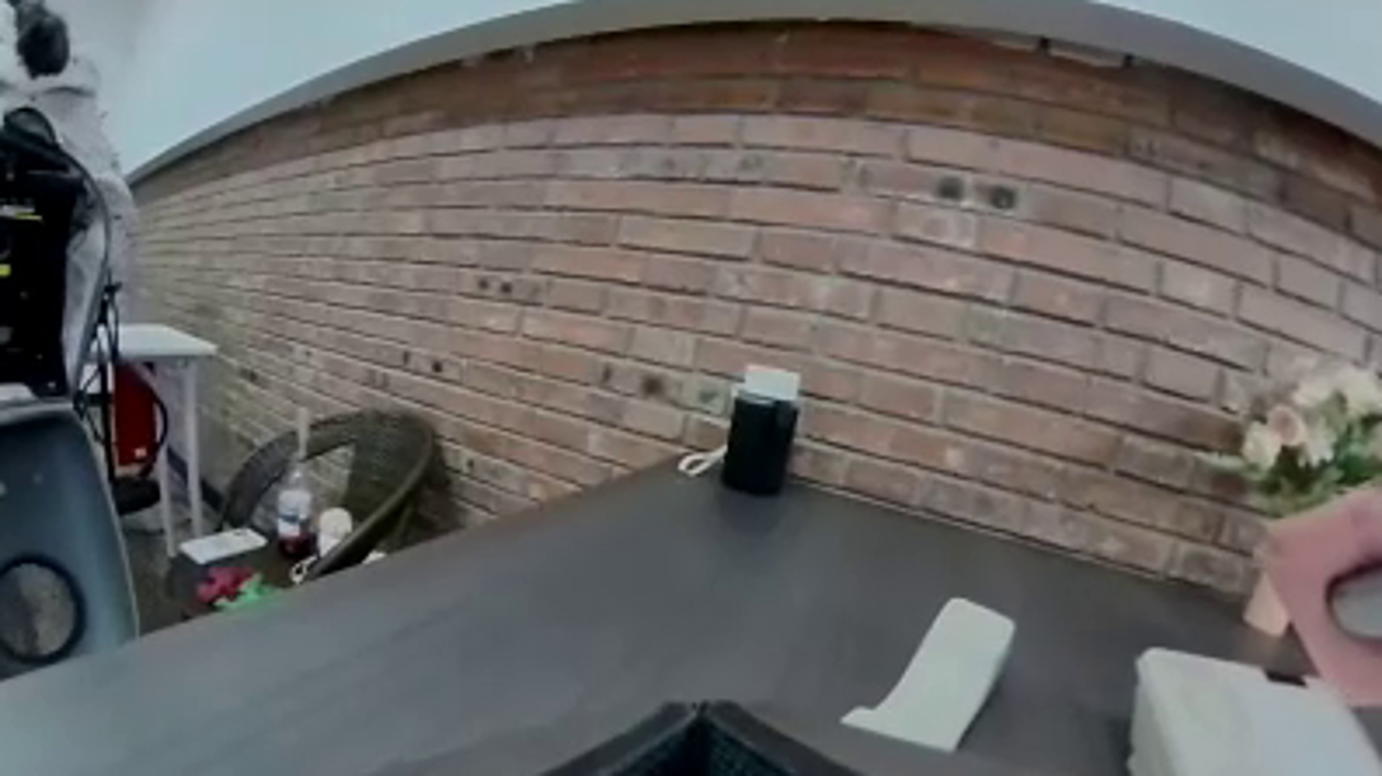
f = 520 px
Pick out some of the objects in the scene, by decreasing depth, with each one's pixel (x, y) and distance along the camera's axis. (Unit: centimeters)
1. plastic bottle: [297, 506], 90.8 cm
2. white rectangular object: [962, 652], 27.5 cm

